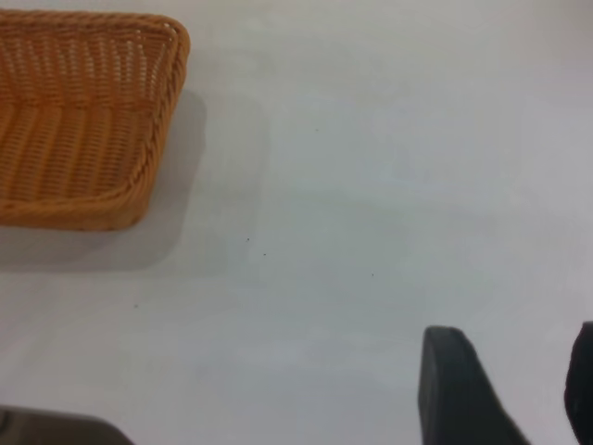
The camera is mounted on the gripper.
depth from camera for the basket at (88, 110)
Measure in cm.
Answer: 52.9 centimetres
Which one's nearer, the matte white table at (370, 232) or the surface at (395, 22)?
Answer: the matte white table at (370, 232)
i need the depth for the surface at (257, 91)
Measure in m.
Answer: 0.566 metres
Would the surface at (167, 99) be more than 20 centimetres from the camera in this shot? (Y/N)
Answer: Y
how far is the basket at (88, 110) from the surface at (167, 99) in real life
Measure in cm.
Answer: 12.5 centimetres
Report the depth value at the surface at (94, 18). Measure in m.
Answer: 0.480 metres
